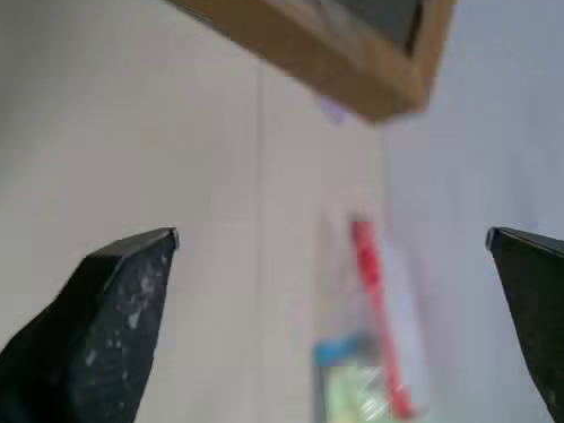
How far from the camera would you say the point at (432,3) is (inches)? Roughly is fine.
Roughly 5 inches

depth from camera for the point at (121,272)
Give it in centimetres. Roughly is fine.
Roughly 7 centimetres

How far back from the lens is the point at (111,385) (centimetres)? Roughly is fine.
Roughly 6 centimetres

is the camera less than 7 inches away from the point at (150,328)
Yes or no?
Yes

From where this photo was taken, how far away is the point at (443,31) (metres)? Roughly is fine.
Roughly 0.12 metres

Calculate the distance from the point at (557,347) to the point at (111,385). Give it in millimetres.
Roughly 73 millimetres

